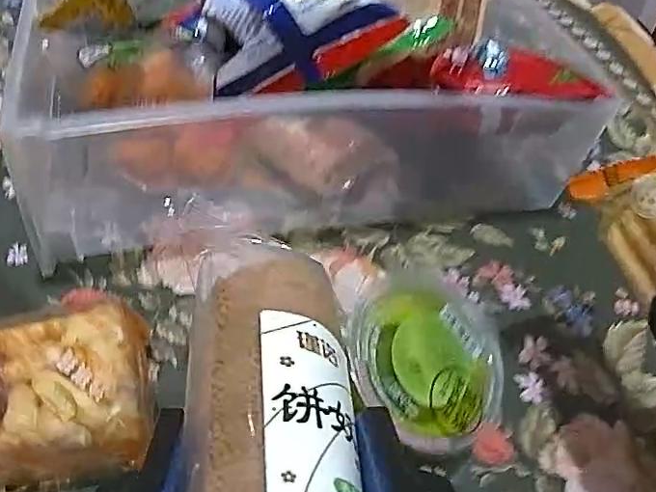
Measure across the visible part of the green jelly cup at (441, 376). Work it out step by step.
Actual size ~ 5.6 cm
Opposite edges: (367, 288), (482, 425)
Size in pixels = sqrt((482 - 367)**2 + (425 - 288)**2) = 179 px
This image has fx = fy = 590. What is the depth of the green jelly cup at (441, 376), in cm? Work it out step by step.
Depth = focal length * actual size / size in pixels = 590 * 5.6 / 179 = 18.5 cm
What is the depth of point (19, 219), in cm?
24.2
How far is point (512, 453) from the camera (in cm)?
19.4
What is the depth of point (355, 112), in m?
0.198
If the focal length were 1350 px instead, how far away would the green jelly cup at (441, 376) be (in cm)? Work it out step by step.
Depth = focal length * actual size / size in pixels = 1350 * 5.6 / 179 = 42.2 cm
